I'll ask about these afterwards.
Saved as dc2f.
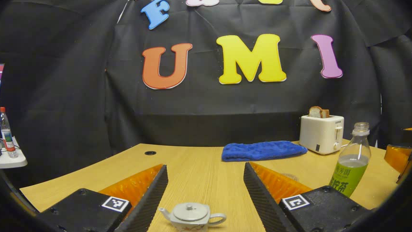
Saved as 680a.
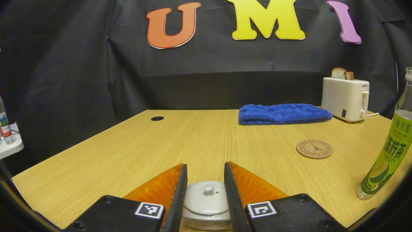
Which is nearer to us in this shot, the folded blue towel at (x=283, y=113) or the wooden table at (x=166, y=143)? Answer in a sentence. Of the two, the folded blue towel at (x=283, y=113) and the wooden table at (x=166, y=143), the one nearest the camera is the wooden table.
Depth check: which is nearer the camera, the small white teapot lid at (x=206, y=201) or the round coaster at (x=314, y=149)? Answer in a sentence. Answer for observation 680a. Between the small white teapot lid at (x=206, y=201) and the round coaster at (x=314, y=149), the one closer to the camera is the small white teapot lid.
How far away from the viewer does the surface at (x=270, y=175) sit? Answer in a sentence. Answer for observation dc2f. Seen from the camera, the surface at (x=270, y=175) lies at a depth of 12.0 centimetres.
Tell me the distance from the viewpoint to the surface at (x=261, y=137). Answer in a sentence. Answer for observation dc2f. Along the camera's viewing axis, the surface at (x=261, y=137) is 65.1 centimetres out.
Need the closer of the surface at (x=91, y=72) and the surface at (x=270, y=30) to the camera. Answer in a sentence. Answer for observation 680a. The surface at (x=91, y=72) and the surface at (x=270, y=30) differ in depth, and the closer of them is the surface at (x=270, y=30).
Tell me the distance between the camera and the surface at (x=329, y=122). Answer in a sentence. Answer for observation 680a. The photo places the surface at (x=329, y=122) at a depth of 36.5 centimetres.
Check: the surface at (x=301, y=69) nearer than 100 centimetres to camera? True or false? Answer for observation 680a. True
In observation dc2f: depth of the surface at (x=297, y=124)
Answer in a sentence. Measured from the camera, the surface at (x=297, y=124) is 61.0 centimetres away.
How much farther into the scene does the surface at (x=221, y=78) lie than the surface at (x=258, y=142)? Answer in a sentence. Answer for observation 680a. The difference in camera distance, the surface at (x=221, y=78) minus the surface at (x=258, y=142), is 24.6 centimetres.
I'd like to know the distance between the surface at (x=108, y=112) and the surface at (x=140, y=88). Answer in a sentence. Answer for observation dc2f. The direct distance between the surface at (x=108, y=112) and the surface at (x=140, y=88) works out to 25.9 centimetres.
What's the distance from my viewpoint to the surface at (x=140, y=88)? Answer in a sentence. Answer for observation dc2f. Measured from the camera, the surface at (x=140, y=88) is 73.0 centimetres away.
